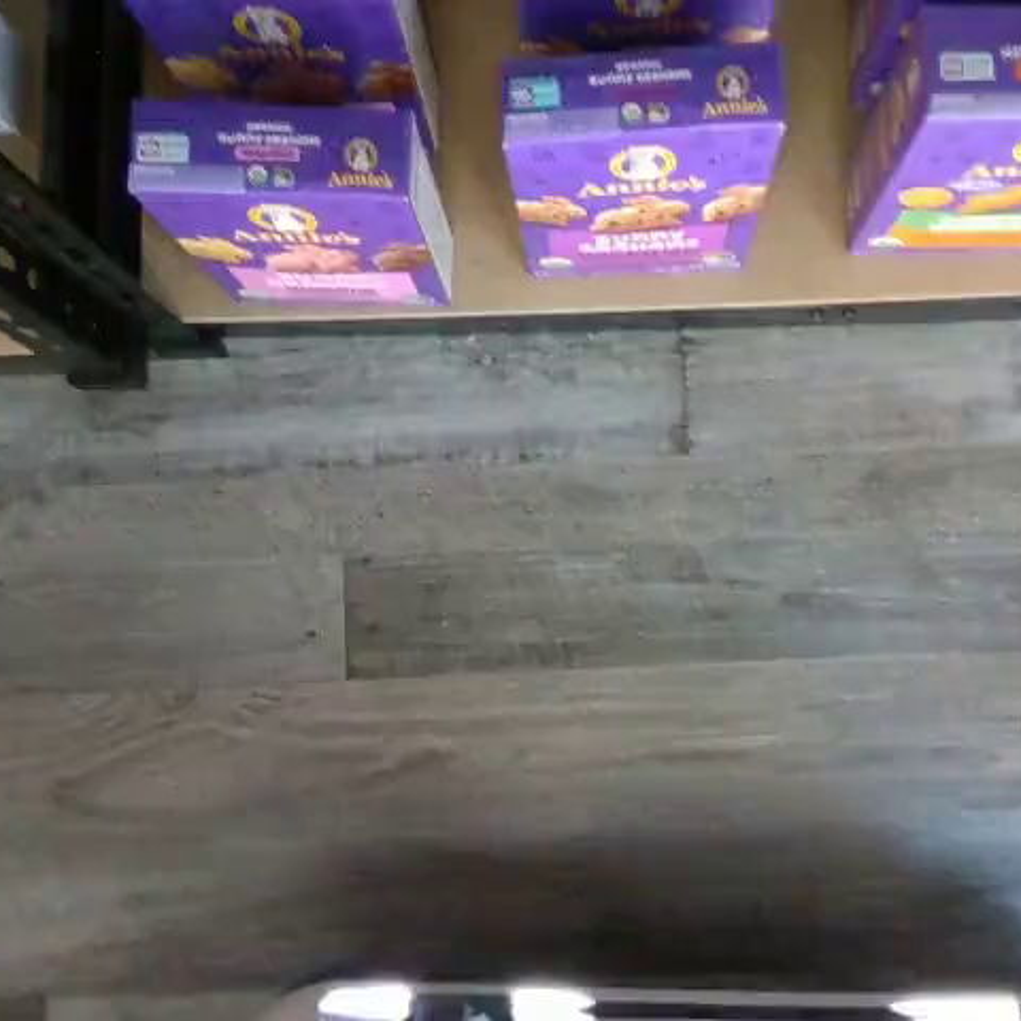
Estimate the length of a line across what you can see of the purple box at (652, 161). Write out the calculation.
Real size ≈ 13.8 cm
Opposite edges: (508, 172), (778, 153)
Size in the image = √((778 - 508)² + (172 - 153)²) = 271 px
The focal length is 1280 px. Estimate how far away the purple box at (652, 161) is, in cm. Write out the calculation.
Depth = focal length × real size / size in the image = 1280 × 13.8 / 271 = 65.2 cm
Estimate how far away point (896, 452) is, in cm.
87.3
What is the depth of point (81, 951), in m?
0.844
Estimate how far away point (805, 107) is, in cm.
83.5
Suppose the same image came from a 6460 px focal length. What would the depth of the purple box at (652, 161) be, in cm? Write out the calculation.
Depth = focal length × real size / size in the image = 6460 × 13.8 / 271 = 329.0 cm
